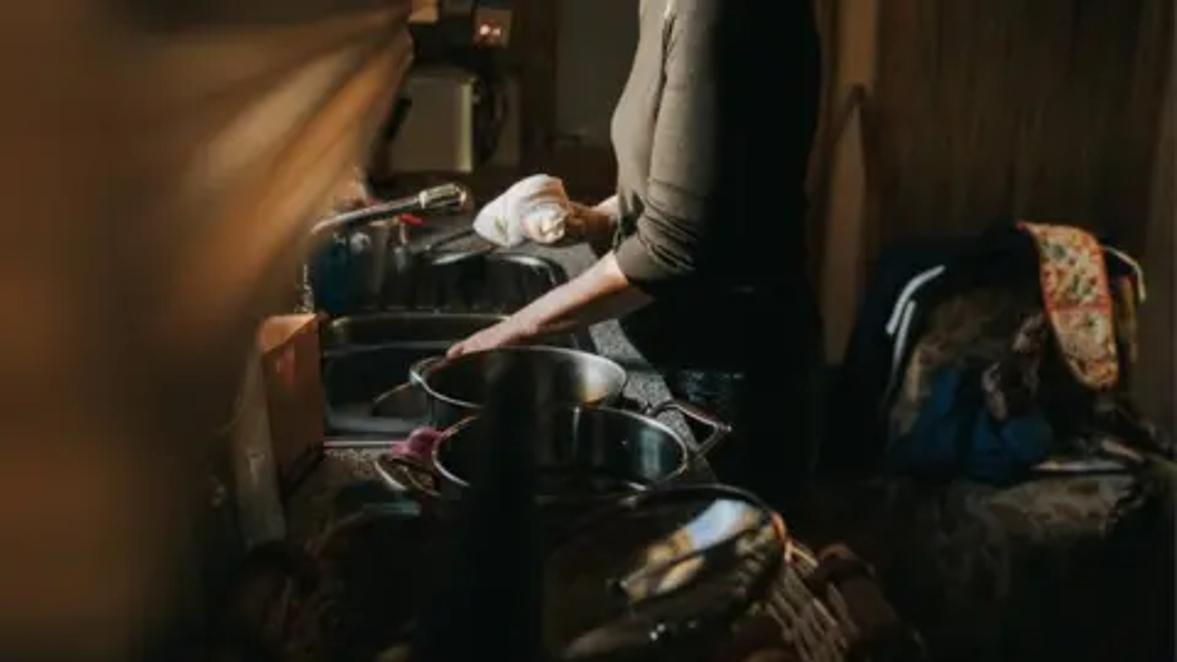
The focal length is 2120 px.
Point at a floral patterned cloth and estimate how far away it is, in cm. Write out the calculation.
Location: (1077, 300)
Edges: (1055, 226), (1104, 388)
Apparent span = √((1104 - 1055)² + (388 - 226)²) = 169 px
Physical span ≈ 35.1 cm
Depth = focal length × physical span / apparent span = 2120 × 35.1 / 169 = 440.3 cm
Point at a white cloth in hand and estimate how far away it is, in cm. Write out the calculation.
Location: (525, 214)
Edges: (474, 229), (567, 199)
Apparent span = √((567 - 474)² + (229 - 199)²) = 98 px
Physical span ≈ 14.3 cm
Depth = focal length × physical span / apparent span = 2120 × 14.3 / 98 = 309.3 cm
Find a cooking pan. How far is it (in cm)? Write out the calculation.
Location: (570, 454)
Edges: (378, 469), (729, 432)
Apparent span = √((729 - 378)² + (469 - 432)²) = 353 px
Physical span ≈ 38.4 cm
Depth = focal length × physical span / apparent span = 2120 × 38.4 / 353 = 230.6 cm
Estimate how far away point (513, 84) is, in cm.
338.0
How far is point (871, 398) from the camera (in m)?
4.593
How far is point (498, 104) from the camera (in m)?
3.373
